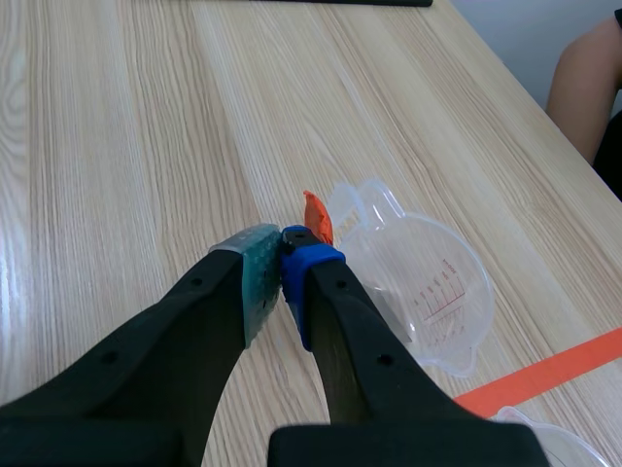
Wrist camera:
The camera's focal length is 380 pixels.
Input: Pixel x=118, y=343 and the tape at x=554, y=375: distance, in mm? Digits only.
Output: 333
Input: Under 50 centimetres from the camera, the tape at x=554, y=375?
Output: Yes
